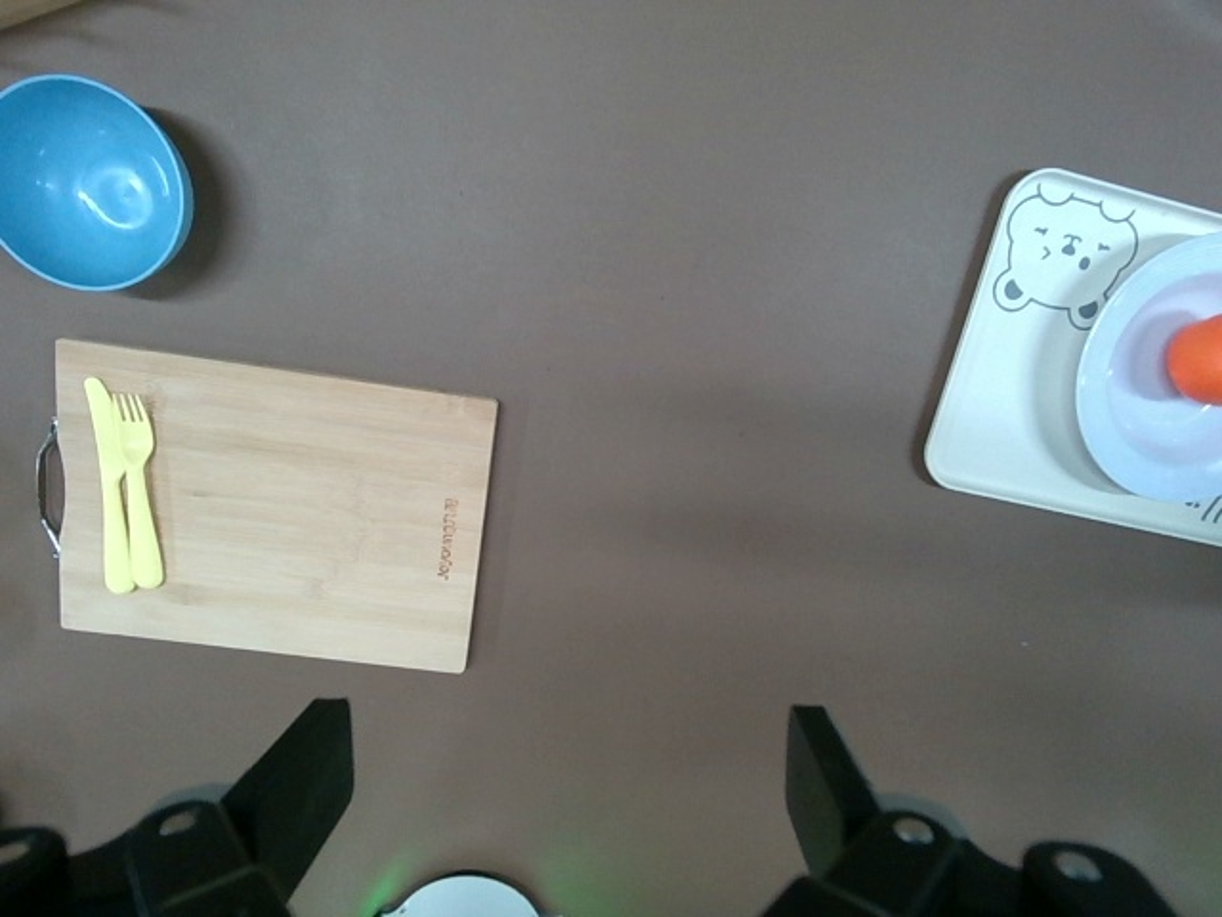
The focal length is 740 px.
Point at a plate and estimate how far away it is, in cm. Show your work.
Location: (1152, 438)
Edges: (1148, 260), (1148, 497)
Size in the image = 497 - 260 = 237 px
Physical size ≈ 20.6 cm
Distance = focal length * physical size / size in the image = 740 * 20.6 / 237 = 64.3 cm
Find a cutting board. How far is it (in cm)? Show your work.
Location: (319, 501)
Edges: (63, 483), (480, 533)
Size in the image = sqrt((480 - 63)^2 + (533 - 483)^2) = 420 px
Physical size ≈ 32.6 cm
Distance = focal length * physical size / size in the image = 740 * 32.6 / 420 = 57.4 cm
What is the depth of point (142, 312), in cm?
55.7
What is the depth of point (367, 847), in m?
0.682
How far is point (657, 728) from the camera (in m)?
0.676
